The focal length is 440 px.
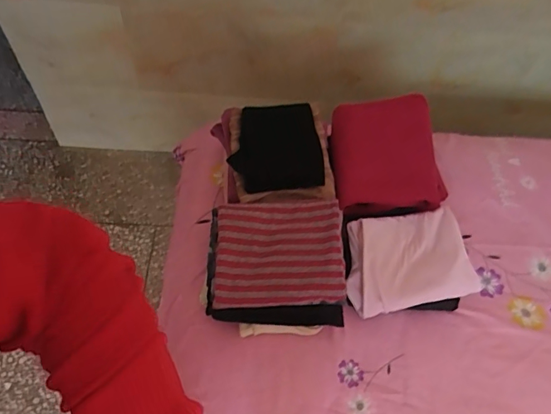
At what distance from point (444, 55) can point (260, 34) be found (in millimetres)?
506

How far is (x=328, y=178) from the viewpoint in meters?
0.821

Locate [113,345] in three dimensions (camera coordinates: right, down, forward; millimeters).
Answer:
(-105, 90, 287)

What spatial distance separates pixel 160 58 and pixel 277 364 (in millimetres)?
881

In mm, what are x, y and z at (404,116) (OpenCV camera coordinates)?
(241, -168, 829)

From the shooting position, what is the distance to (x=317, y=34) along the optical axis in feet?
3.629

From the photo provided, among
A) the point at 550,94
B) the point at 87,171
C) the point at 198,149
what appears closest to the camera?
the point at 198,149

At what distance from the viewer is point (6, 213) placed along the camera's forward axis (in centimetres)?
27.9

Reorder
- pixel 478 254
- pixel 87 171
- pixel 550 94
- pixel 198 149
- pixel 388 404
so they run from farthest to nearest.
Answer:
1. pixel 87 171
2. pixel 550 94
3. pixel 198 149
4. pixel 478 254
5. pixel 388 404

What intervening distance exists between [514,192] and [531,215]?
5.8 cm

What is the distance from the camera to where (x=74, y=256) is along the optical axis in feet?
0.945

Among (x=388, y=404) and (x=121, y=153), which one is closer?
(x=388, y=404)

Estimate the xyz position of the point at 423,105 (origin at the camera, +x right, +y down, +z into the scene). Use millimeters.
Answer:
(280, -192, 838)

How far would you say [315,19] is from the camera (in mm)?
1068

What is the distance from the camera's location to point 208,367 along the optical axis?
0.725 meters

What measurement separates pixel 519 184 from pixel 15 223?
0.968m

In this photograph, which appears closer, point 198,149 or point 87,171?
point 198,149

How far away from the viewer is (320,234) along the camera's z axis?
72.1 cm

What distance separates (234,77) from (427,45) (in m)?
0.521

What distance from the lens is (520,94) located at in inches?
50.98

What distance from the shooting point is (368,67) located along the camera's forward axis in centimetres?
120.7

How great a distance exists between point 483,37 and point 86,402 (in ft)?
4.035

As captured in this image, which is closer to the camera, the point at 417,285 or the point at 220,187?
the point at 417,285
